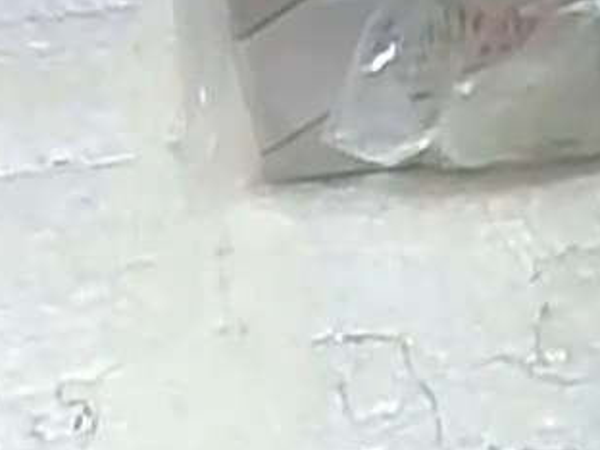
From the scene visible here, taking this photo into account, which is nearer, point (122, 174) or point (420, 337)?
point (420, 337)

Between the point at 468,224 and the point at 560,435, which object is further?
the point at 468,224

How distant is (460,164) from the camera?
38.5 cm

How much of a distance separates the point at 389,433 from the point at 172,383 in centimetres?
5.3

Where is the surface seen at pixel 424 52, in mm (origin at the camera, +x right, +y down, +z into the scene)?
(30, -42, 371)

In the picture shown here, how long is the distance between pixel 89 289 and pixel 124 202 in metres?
0.031

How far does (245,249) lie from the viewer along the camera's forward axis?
0.381 m

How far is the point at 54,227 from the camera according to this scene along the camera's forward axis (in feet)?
1.293

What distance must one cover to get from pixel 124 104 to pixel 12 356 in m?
0.099

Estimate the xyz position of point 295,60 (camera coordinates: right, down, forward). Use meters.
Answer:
(-0.001, -0.040, 0.372)

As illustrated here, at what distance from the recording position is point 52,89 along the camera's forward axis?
434mm

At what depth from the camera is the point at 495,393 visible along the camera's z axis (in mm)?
340

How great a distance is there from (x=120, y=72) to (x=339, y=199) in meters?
0.086

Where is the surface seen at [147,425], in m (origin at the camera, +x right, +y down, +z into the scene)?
(-0.034, 0.045, 0.345)

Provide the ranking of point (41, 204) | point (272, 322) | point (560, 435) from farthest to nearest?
point (41, 204)
point (272, 322)
point (560, 435)

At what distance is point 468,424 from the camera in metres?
0.334

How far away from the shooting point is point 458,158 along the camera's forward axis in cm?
38.3

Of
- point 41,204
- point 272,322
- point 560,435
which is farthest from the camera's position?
point 41,204

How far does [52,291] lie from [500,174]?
115 mm

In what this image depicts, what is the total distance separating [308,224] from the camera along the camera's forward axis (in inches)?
15.21

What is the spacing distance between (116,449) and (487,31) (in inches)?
5.20

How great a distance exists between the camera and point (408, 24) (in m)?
0.366
